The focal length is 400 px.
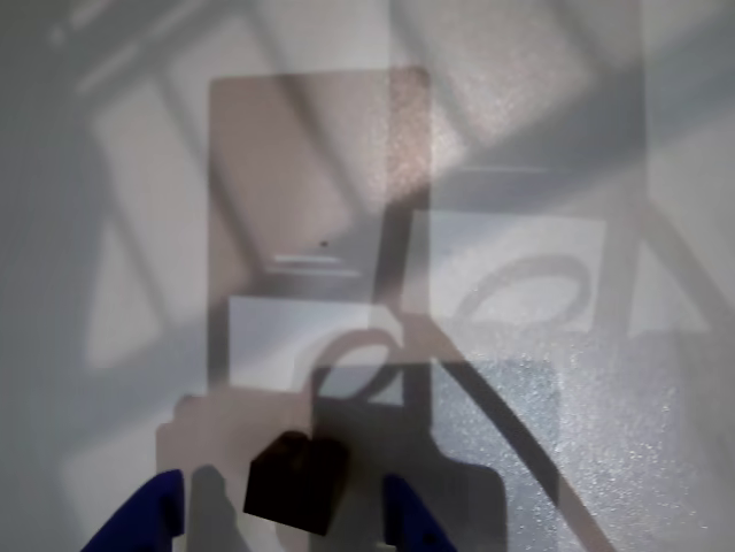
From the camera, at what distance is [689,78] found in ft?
0.305

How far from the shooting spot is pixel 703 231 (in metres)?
0.094

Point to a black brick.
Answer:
(295, 484)

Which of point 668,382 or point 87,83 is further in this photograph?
point 87,83

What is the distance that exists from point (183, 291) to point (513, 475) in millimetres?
111

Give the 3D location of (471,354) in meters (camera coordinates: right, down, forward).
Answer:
(0.029, 0.020, 0.107)

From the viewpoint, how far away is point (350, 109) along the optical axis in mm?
112

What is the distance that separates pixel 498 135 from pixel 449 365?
6.2 cm

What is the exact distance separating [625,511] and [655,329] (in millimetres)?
47

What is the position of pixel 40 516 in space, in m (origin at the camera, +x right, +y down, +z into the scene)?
(-0.122, 0.088, 0.146)

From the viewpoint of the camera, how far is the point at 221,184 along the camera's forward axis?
4.83 inches

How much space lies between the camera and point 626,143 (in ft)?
0.318

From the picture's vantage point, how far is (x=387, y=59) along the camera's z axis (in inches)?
4.31

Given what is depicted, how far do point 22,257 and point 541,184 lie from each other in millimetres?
174

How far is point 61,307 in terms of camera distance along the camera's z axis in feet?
0.457

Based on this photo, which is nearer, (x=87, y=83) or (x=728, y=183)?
(x=728, y=183)

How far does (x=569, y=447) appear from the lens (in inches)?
4.04
